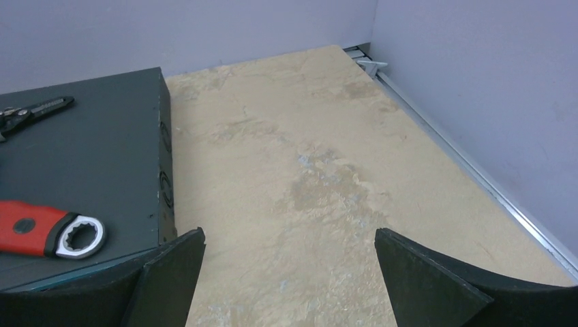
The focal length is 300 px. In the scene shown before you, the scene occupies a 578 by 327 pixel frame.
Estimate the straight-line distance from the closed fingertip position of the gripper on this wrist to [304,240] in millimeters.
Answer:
119

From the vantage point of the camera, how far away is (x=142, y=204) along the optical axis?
24.2cm

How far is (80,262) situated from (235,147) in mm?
186

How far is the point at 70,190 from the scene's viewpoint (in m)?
0.255

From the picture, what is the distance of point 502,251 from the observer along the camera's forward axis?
0.247 meters

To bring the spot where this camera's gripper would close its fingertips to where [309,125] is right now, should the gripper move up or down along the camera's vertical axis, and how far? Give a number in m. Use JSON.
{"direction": "up", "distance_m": 0.088}

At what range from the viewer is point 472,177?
0.321 m

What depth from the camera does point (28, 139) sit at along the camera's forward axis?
0.304 metres

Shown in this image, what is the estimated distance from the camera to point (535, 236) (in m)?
0.260

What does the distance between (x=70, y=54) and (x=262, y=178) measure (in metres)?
0.334

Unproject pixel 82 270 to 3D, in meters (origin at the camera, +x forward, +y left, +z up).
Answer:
(0.205, 0.149, -0.073)

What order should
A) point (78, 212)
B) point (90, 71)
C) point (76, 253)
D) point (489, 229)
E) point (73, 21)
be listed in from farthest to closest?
point (90, 71)
point (73, 21)
point (489, 229)
point (78, 212)
point (76, 253)

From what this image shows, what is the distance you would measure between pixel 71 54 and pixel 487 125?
1.785ft

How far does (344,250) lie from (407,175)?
0.366ft

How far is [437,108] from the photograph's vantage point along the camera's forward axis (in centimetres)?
40.6

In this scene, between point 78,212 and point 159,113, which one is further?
point 159,113

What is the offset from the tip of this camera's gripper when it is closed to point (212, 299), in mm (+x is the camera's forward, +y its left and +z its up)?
(83, 61, -67)

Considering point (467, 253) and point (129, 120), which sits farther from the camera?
point (129, 120)

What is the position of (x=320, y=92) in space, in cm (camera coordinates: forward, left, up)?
(41.9, -3.7, 10.5)

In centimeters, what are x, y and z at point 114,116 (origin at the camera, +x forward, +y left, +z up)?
(32.8, 20.1, 5.7)

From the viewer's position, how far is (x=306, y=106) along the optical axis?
397mm

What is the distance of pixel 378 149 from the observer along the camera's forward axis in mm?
336

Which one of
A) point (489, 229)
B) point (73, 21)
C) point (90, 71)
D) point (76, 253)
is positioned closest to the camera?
point (76, 253)

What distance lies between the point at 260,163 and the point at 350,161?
0.324 feet

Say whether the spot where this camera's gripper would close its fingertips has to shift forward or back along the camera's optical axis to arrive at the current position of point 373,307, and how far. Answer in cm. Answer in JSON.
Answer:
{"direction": "forward", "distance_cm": 7.4}

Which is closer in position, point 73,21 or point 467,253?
point 467,253

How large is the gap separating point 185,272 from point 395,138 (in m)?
0.290
